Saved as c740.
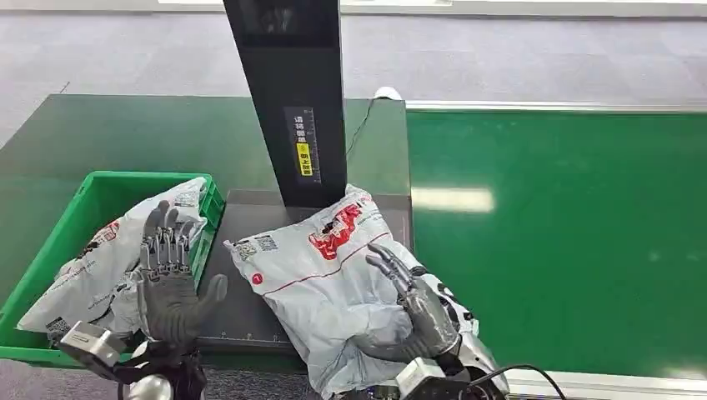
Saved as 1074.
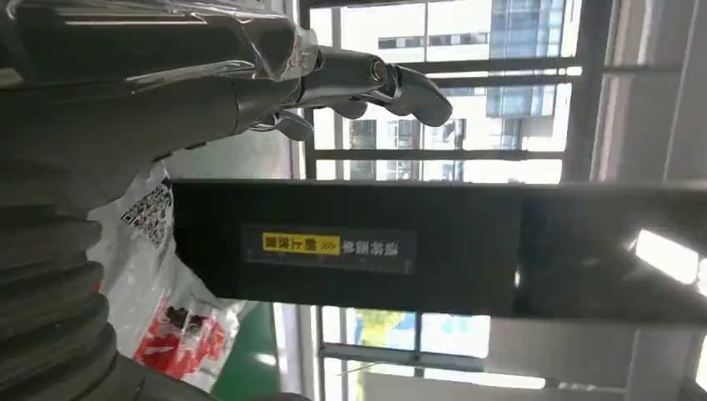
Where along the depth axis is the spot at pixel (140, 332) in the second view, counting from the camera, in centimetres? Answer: 31.4 cm
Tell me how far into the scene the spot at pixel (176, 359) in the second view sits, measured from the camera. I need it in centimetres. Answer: 33.3 cm
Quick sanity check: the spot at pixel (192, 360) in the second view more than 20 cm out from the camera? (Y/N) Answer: Y
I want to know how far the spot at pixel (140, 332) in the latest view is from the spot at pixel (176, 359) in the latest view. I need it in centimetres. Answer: 4.4 cm
